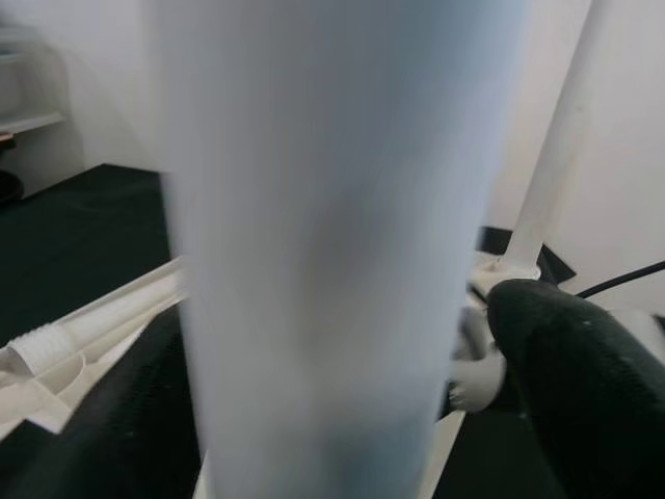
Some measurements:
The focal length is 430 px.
**In this picture, how far from the camera is the white leg at [311, 238] in inches? Answer in a sentence.**
The scene depth at the white leg at [311, 238] is 2.3 inches.

**If you measured straight from the white leg at [311, 238] to the surface at [296, 440] with a ruler, what would you get in inches? Answer in a sentence.**
From the white leg at [311, 238] to the surface at [296, 440] it is 1.2 inches.

**Give the 3D distance separating the surface at [319, 259] and the surface at [331, 477]. [inches] Answer in a sentence.**
Going straight from the surface at [319, 259] to the surface at [331, 477] covers 1.4 inches.

**distance from camera to the surface at [331, 477] in inches? Answer in a sentence.**
From the look of it, the surface at [331, 477] is 2.6 inches from the camera.

**Give me the direct distance from the surface at [115, 172] to the surface at [349, 426]. [inches] Answer in a sentence.**
The surface at [349, 426] lies at a distance from the surface at [115, 172] of about 36.4 inches.

**Find the depth of the surface at [296, 440]. [inches] Answer in a sentence.**
The surface at [296, 440] has a depth from the camera of 2.5 inches.

**What's the range from the camera to the surface at [349, 426] in inches? Answer in a sentence.**
The scene depth at the surface at [349, 426] is 2.5 inches.

**Which object, the surface at [562, 157] or the surface at [319, 259], has more distance to the camera? Answer in a sentence.**
Of the surface at [562, 157] and the surface at [319, 259], the more remote from the camera is the surface at [562, 157].

